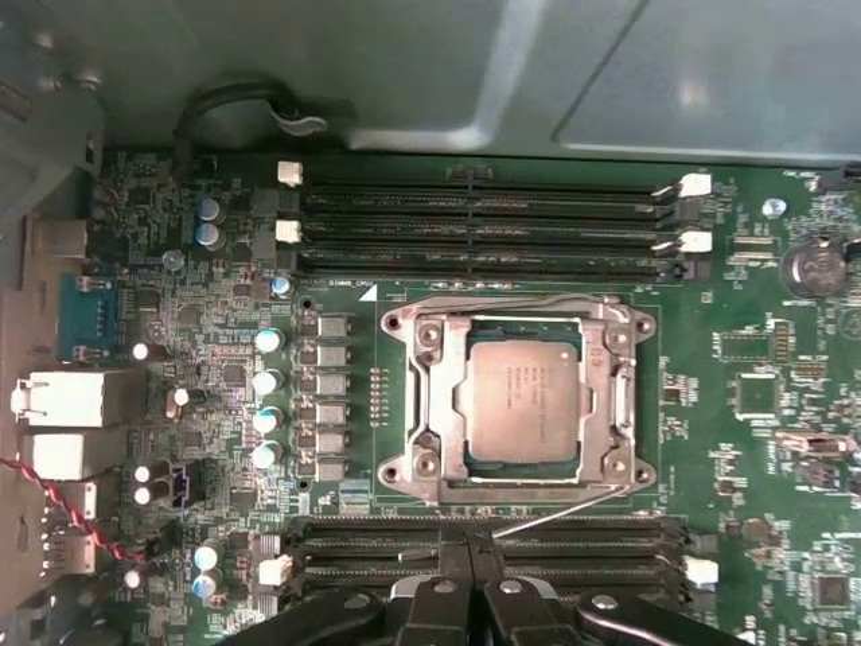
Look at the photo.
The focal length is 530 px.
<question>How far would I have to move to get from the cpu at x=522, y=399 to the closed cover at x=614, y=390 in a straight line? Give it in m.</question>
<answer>0.035m</answer>
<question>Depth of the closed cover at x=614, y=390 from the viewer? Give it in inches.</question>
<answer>7.6in</answer>
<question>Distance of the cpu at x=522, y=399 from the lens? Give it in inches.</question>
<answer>7.5in</answer>
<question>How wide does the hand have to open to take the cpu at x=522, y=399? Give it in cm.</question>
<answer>4.4cm</answer>
